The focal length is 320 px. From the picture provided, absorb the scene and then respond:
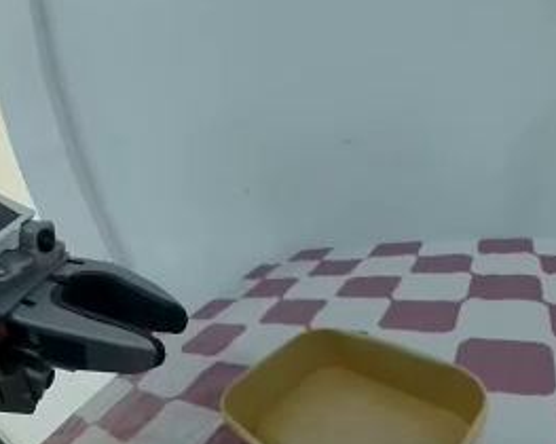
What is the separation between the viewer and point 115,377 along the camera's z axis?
1.363ft

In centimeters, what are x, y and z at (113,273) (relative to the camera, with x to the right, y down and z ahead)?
(-13.7, 3.6, 26.4)

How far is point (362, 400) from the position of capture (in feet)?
0.556

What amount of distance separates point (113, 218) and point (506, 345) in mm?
756

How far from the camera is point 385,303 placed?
1.186 ft

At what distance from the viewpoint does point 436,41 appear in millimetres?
712

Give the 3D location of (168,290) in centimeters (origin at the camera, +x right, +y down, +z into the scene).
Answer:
(-26.0, 14.9, 75.3)

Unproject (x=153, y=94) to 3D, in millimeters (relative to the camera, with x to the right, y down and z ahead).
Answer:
(-256, -265, 685)

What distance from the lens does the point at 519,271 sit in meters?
0.330

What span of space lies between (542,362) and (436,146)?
0.666 m

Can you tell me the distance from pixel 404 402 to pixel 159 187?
0.673m

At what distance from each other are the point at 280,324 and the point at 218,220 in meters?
0.387

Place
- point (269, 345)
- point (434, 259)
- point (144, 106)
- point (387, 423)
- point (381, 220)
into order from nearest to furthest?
point (387, 423) → point (269, 345) → point (434, 259) → point (144, 106) → point (381, 220)

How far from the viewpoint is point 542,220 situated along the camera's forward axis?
0.610 m

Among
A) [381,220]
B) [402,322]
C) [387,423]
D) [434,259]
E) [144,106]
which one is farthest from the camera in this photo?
[381,220]

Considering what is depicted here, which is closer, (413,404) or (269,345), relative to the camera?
(413,404)

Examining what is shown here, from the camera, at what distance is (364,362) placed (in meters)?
0.180

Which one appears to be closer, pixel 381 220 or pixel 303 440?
pixel 303 440

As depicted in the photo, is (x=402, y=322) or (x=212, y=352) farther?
(x=212, y=352)

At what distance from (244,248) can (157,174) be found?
0.243 m

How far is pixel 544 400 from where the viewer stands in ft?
0.490

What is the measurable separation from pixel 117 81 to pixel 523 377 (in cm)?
82.3

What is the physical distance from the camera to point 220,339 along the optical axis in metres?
0.417
